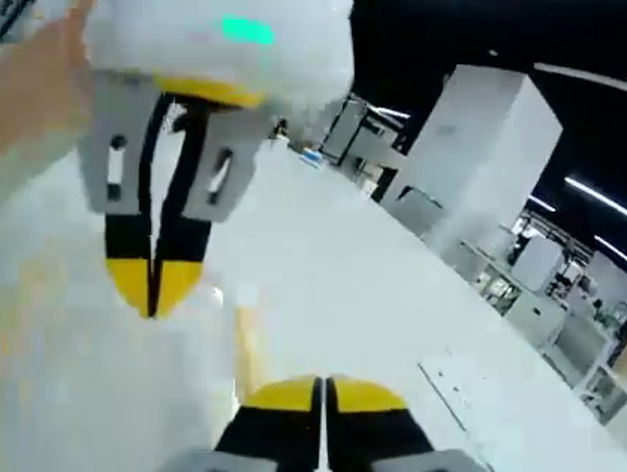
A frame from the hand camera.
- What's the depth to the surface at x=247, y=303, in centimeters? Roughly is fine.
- 37 centimeters from the camera.
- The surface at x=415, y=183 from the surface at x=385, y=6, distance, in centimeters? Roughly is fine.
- Somewhere around 205 centimeters.
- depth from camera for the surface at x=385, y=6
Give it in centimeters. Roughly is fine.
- I'd estimate 270 centimeters.
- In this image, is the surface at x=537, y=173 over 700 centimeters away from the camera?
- nope
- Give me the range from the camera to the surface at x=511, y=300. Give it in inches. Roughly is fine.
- Looks like 82 inches.
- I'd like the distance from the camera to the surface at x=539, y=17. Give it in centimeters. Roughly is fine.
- I'd estimate 152 centimeters.
